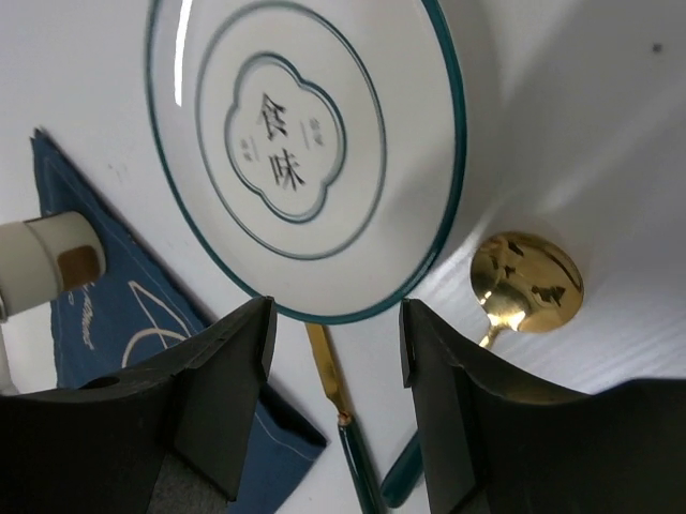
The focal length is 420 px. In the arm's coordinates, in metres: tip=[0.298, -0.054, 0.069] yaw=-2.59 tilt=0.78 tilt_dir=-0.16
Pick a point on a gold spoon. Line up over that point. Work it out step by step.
Gold spoon: at (527, 284)
Going straight down, the gripper lands at: (408, 261)
Offset right in the image ≈ 0.053 m
Offset up in the image ≈ 0.007 m, ignoring height (the point only appears below the landing spot because of the viewpoint)
Image right, in the arm's axes = (cos(yaw), sin(yaw)) = (cos(-2.59), sin(-2.59)) = (-0.852, -0.524)
Image up, in the arm's axes = (-sin(yaw), cos(yaw)) = (0.524, -0.852)
Move = offset right × image right + offset up × image up = 0.053 × (-0.852, -0.524) + 0.007 × (0.524, -0.852) = (-0.041, -0.034) m
Target = tip + move = (0.298, -0.054) + (-0.041, -0.034) = (0.257, -0.088) m
Length of the move = √((-0.041)² + (-0.034)²) = 0.053 m
Lined up before moving (within 0.02 m)? 0.053 ≥ 0.02, so no
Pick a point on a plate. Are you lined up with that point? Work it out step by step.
Plate: at (308, 118)
Going straight down, the gripper lands at: (408, 261)
Offset right in the image ≈ -0.052 m
Offset up in the image ≈ 0.059 m
Image right, in the arm's axes = (cos(yaw), sin(yaw)) = (cos(-2.59), sin(-2.59)) = (-0.852, -0.524)
Image up, in the arm's axes = (-sin(yaw), cos(yaw)) = (0.524, -0.852)
Move = offset right × image right + offset up × image up = -0.052 × (-0.852, -0.524) + 0.059 × (0.524, -0.852) = (0.075, -0.023) m
Target = tip + move = (0.298, -0.054) + (0.075, -0.023) = (0.373, -0.077) m
Length of the move = √(0.075² + (-0.023)²) = 0.078 m
Lined up (within 0.02 m)? 0.078 ≥ 0.02, so no
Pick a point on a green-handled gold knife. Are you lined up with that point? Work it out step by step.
Green-handled gold knife: at (362, 473)
Going straight down, the gripper lands at: (408, 261)
Offset right in the image ≈ -0.021 m
Offset up in the image ≈ -0.145 m
Image right, in the arm's axes = (cos(yaw), sin(yaw)) = (cos(-2.59), sin(-2.59)) = (-0.852, -0.524)
Image up, in the arm's axes = (-sin(yaw), cos(yaw)) = (0.524, -0.852)
Move = offset right × image right + offset up × image up = -0.021 × (-0.852, -0.524) + (-0.145) × (0.524, -0.852) = (-0.058, 0.135) m
Target = tip + move = (0.298, -0.054) + (-0.058, 0.135) = (0.240, 0.081) m
Length of the move = √((-0.058)² + 0.135²) = 0.147 m
Lined up (within 0.02 m)? 0.147 ≥ 0.02, so no
